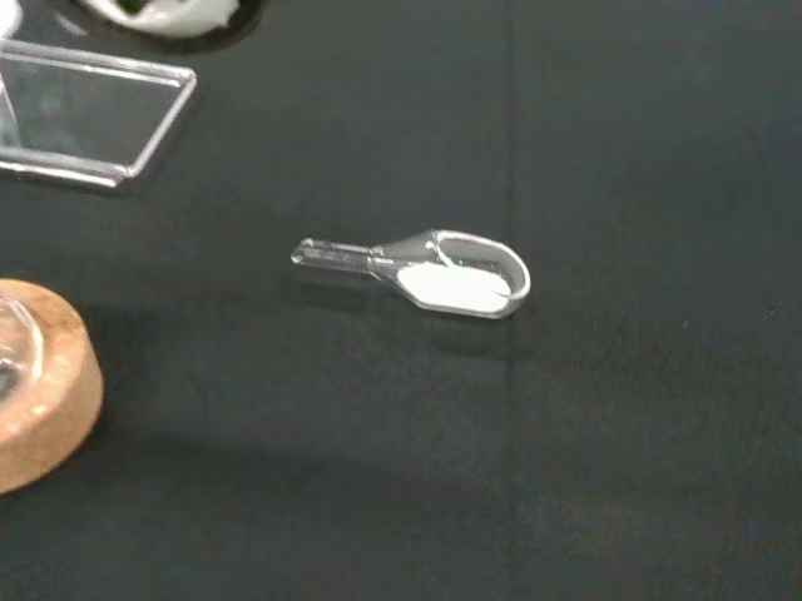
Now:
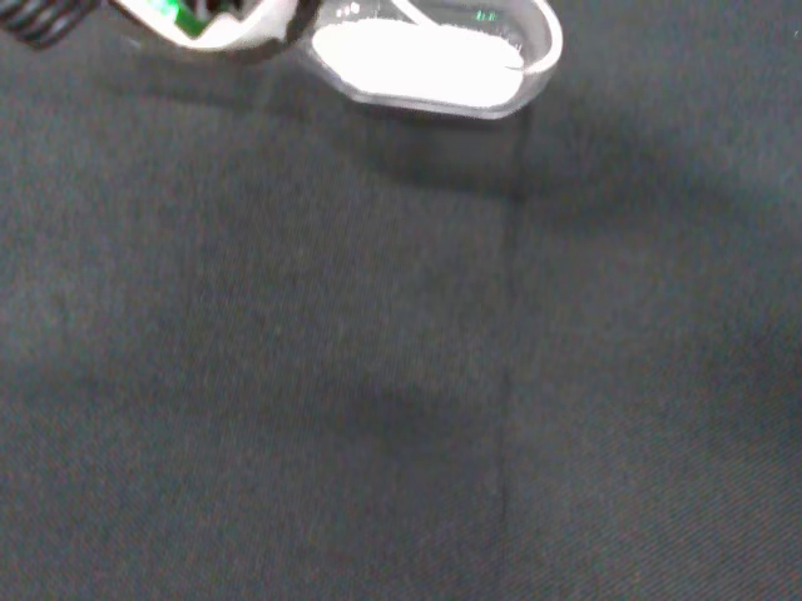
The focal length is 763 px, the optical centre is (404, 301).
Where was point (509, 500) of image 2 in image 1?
[517, 512]
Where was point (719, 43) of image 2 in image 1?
[613, 277]
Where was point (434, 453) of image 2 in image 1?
[479, 490]
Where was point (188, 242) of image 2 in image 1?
[341, 384]
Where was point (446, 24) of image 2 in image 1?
[466, 267]
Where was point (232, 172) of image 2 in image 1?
[359, 347]
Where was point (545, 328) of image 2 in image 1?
[530, 430]
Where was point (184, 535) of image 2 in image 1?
[362, 527]
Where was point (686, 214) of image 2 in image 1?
[598, 372]
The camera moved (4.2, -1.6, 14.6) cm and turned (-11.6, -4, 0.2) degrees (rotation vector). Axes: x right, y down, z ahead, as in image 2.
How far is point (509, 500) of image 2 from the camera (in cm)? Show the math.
Same point in image 1: (517, 512)
Lens distortion: small
With the camera's turn undone = (517, 512) rotated by (11.6, 4, -0.2) degrees = (568, 354)
Shift in y = 354 - 500 = -146 px
Pixels from centre = 354 - 301 = 53 px
Depth = (focal length * move down - pixels from centre * move ahead) / shift = (763 * (-1.6) - 53 * 14.6) / (-146) = (-1220.8 - 773.8) / (-146) = -1994.6 / (-146) = 13.7 cm
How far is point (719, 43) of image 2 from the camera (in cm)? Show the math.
Same point in image 1: (613, 277)
Lens distortion: small
With the camera's turn undone = (613, 277) rotated by (11.6, 4, -0.2) degrees = (678, 116)
Shift in y = 116 - 43 = 73 px
Pixels from centre = 116 - 301 = -185 px
Depth = (focal length * move down - pixels from centre * move ahead) / shift = (763 * (-1.6) - (-185) * 14.6) / 73 = (-1220.8 - (-2701)) / 73 = 1480.2 / 73 = 20.3 cm
